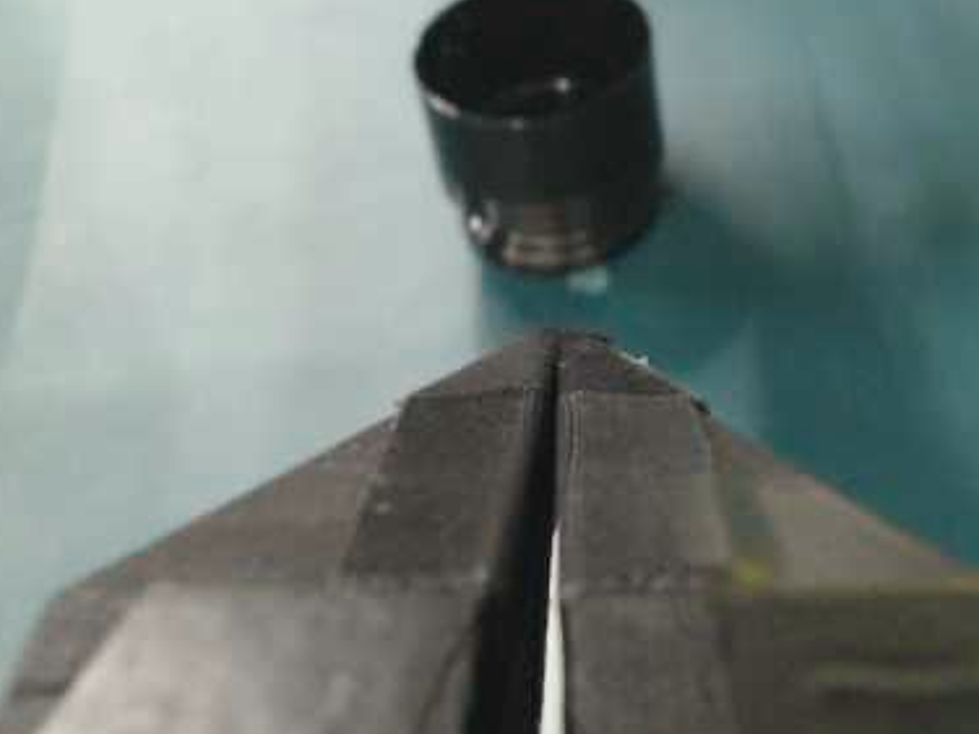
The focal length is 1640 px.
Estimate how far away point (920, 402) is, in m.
0.46
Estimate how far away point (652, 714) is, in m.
0.06
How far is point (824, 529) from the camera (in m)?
0.08
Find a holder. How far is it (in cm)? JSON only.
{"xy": [542, 126], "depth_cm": 45.6}
